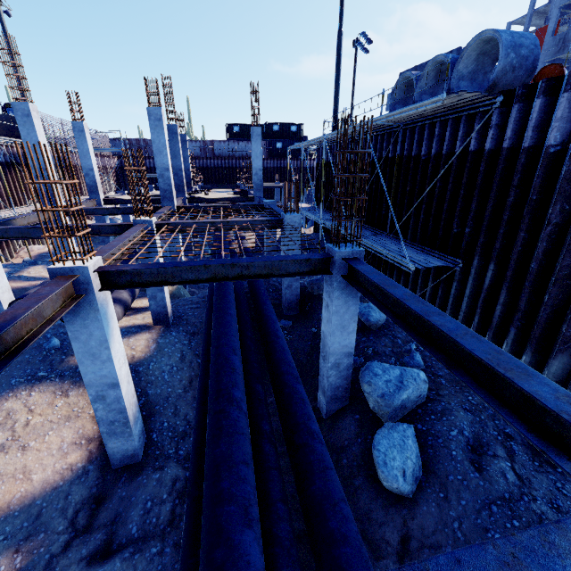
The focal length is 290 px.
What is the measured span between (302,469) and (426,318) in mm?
3076

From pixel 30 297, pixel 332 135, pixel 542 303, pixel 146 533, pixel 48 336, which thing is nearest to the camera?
pixel 30 297

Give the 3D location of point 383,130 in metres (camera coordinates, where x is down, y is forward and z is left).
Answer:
(-6.32, 11.65, -3.99)

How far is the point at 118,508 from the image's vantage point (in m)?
5.79

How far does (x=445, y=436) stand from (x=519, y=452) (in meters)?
1.28

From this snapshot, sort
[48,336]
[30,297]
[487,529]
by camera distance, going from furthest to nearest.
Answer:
1. [48,336]
2. [487,529]
3. [30,297]

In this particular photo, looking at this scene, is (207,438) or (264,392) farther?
(264,392)

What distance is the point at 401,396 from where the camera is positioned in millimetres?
5992

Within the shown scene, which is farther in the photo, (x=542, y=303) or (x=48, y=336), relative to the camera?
(x=48, y=336)

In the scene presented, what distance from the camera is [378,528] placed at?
4.89 metres

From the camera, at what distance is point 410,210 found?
33.1ft

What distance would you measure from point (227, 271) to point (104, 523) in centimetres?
551

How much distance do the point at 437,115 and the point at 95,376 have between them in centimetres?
1102

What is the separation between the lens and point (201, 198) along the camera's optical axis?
62.0 feet

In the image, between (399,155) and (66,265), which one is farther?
(399,155)

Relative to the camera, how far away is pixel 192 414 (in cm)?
788

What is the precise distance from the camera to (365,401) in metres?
6.97

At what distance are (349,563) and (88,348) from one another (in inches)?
206

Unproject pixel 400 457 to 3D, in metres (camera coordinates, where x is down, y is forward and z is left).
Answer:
(3.12, 5.18, -2.08)

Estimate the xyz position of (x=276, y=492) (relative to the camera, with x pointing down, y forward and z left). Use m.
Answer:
(3.00, 4.13, 0.14)

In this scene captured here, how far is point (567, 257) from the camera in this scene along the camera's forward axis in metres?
5.61

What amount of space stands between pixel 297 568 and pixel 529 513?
3807mm

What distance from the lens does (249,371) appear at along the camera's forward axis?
6.56 meters
